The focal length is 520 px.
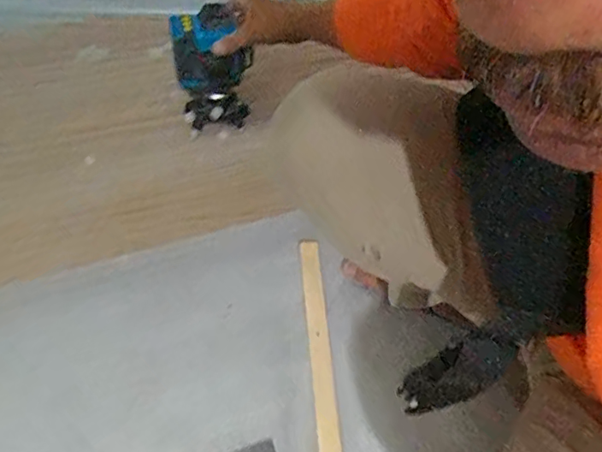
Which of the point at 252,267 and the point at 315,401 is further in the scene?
the point at 252,267

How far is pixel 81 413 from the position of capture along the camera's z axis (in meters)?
0.61

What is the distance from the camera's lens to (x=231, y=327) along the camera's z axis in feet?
2.30

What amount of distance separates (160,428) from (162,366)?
75 mm

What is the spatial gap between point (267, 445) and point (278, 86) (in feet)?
1.80

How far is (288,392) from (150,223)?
321 mm

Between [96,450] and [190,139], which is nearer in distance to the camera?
[96,450]

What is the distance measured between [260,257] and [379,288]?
17.9 cm

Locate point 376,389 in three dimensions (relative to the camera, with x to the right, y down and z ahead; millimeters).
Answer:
(94, 203, 656)

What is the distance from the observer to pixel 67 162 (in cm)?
92.6

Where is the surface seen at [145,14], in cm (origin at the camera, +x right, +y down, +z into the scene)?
(-36.1, -49.2, 118.6)

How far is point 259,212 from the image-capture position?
827 mm

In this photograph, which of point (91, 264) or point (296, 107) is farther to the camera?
point (296, 107)

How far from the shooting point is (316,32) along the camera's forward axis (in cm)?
85.9

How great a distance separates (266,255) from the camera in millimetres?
772

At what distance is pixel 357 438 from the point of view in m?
0.62

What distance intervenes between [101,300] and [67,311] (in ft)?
0.14

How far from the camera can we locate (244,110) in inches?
33.71

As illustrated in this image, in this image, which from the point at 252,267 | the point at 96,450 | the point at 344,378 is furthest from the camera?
the point at 252,267

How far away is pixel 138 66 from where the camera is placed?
3.202 ft

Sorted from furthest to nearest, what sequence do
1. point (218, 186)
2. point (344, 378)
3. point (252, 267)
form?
point (218, 186)
point (252, 267)
point (344, 378)

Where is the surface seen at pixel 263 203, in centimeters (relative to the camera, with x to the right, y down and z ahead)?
(-6.0, -3.7, 83.1)
